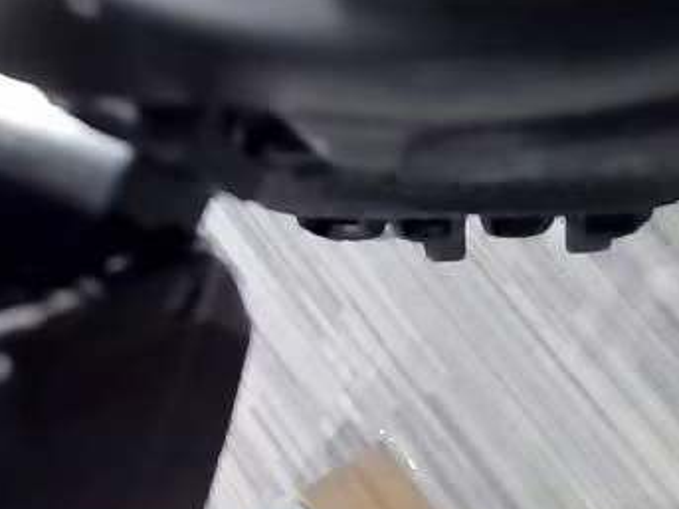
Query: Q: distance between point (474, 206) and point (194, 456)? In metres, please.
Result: roughly 0.043 meters
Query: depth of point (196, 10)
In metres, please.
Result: roughly 0.052 meters
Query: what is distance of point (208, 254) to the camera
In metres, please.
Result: roughly 0.068 meters
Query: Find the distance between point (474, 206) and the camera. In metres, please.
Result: roughly 0.069 meters
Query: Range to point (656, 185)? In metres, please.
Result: roughly 0.063 meters
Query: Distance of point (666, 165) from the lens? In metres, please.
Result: roughly 0.059 meters
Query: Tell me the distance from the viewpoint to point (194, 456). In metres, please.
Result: roughly 0.069 meters
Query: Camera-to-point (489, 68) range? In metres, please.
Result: roughly 0.051 meters
